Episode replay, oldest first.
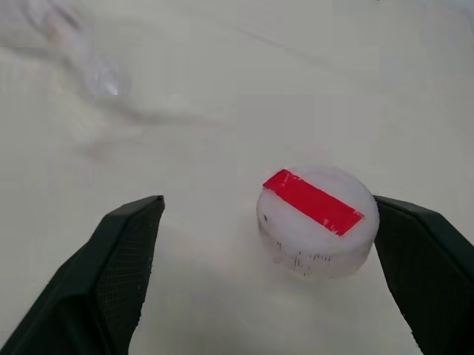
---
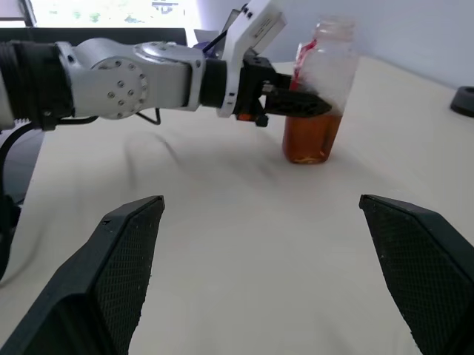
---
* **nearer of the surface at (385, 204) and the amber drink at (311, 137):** The surface at (385, 204)
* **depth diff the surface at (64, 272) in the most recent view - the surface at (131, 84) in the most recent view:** -0.196 m
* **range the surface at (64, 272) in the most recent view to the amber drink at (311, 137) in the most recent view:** 0.315 m
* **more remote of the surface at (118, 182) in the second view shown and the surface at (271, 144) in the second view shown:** The surface at (271, 144) in the second view shown
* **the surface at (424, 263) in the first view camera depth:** 0.071 m
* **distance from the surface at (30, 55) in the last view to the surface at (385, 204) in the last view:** 0.268 m
